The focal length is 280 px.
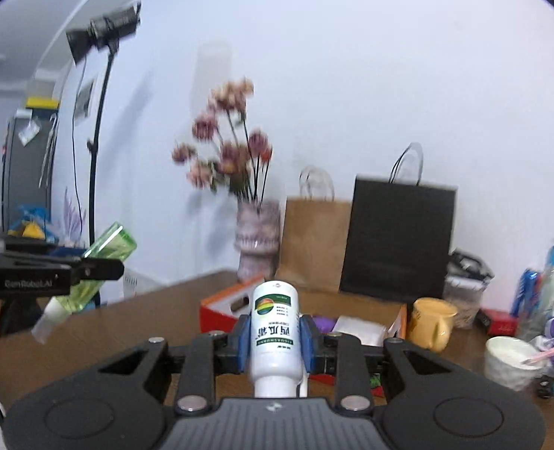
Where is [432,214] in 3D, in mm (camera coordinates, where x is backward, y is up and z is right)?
(-555, 32, 346)

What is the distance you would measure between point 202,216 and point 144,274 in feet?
1.70

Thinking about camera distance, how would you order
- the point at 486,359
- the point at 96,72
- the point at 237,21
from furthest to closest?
1. the point at 96,72
2. the point at 237,21
3. the point at 486,359

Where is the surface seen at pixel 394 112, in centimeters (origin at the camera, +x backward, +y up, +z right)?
(-68.0, 31.8, 32.1)

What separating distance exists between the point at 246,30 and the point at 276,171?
2.032ft

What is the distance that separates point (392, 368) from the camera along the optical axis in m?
0.07

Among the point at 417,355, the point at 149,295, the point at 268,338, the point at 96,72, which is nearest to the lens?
the point at 417,355

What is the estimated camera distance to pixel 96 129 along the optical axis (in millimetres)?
838

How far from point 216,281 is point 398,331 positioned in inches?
21.37

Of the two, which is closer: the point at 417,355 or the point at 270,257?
the point at 417,355

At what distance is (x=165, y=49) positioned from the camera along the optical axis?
3.719 feet

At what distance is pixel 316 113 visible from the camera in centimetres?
79.3

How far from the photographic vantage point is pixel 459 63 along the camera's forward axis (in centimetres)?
56.3

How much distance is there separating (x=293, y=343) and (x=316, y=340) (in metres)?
0.02

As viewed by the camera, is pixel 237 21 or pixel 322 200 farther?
pixel 237 21

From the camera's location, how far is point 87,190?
1.57 metres

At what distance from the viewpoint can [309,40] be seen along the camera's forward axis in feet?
2.56

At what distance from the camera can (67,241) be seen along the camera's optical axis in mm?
1737

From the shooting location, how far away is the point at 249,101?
90.5cm

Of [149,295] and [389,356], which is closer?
[389,356]

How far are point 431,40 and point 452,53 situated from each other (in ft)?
0.25

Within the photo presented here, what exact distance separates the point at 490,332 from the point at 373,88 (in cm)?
71.5

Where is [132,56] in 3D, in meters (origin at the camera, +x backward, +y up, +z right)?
(-1.287, 1.047, -0.855)
